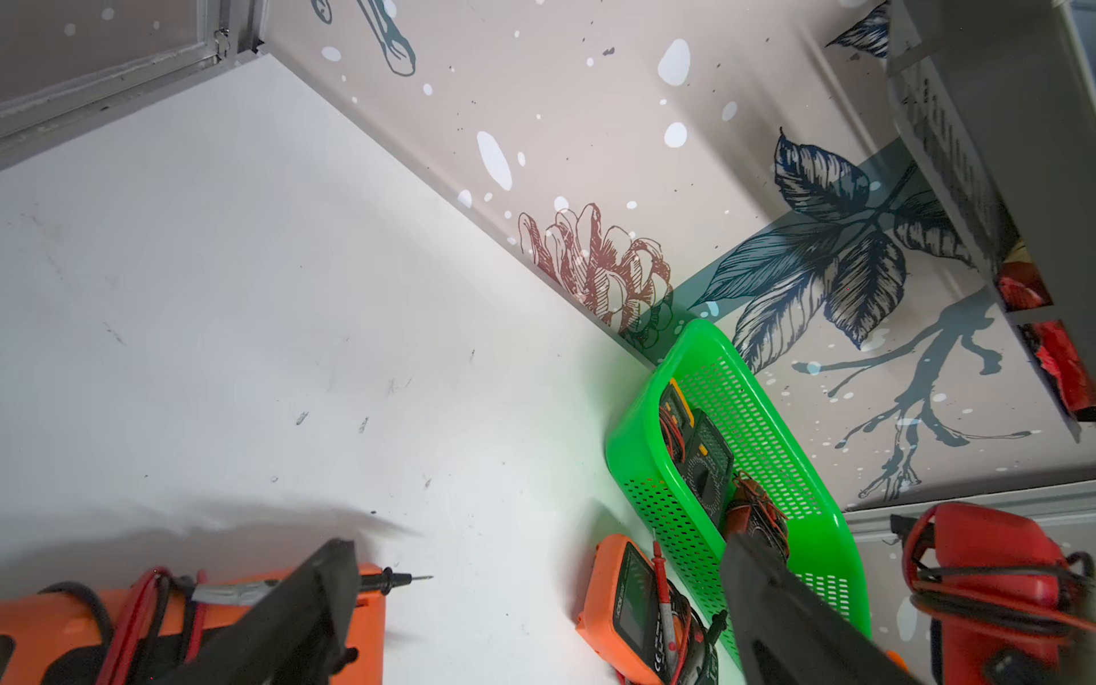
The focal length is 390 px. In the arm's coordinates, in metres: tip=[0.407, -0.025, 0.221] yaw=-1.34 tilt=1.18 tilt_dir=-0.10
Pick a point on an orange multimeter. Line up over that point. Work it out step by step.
Orange multimeter: pixel (618, 629)
Going straight down, the gripper lands at: (326, 588)
Gap right in the image ~ 0.199 m
Gap up in the image ~ -0.021 m
Image right, in the arm's axes = (cos(yaw), sin(yaw)) = (cos(-1.34), sin(-1.34)) = (0.229, -0.973)
Image up, in the arm's axes = (-sin(yaw), cos(yaw)) = (0.973, 0.229)
Move = gap right * image right + gap up * image up = 0.199 * (0.229, -0.973) + (-0.021) * (0.973, 0.229) = (0.025, -0.198) m
Target = tip + move = (0.407, -0.025) + (0.025, -0.198) = (0.432, -0.223) m
Length of the move = sqrt(0.025**2 + (-0.198)**2) = 0.200 m
Lined up already (within 0.02 m)? 0.200 >= 0.02, so no
